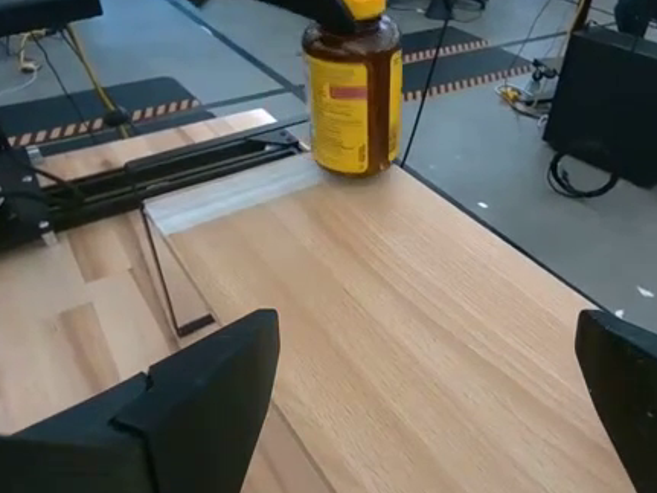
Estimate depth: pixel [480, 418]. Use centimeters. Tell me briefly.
Looks like 24.1 cm.

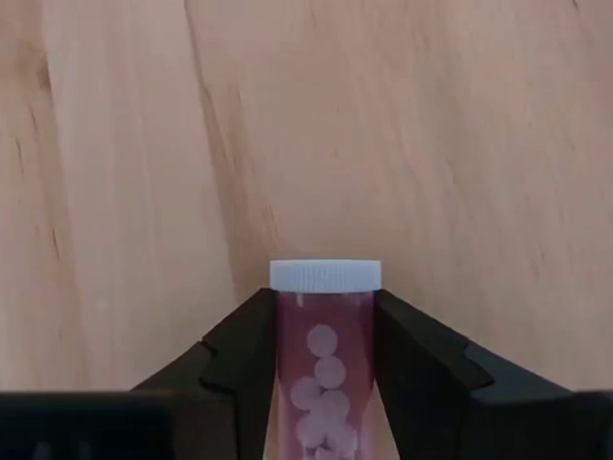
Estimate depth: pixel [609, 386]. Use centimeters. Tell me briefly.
Looks like 10.6 cm.

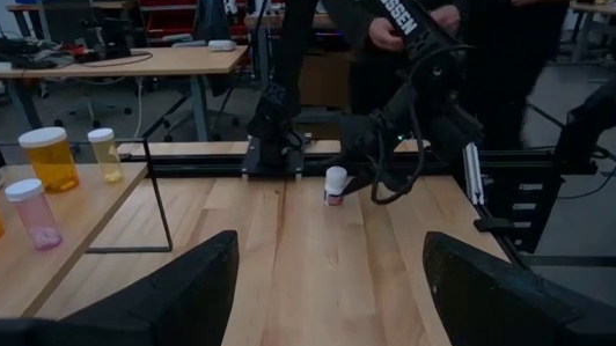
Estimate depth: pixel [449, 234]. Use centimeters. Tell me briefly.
Looks like 59.9 cm.

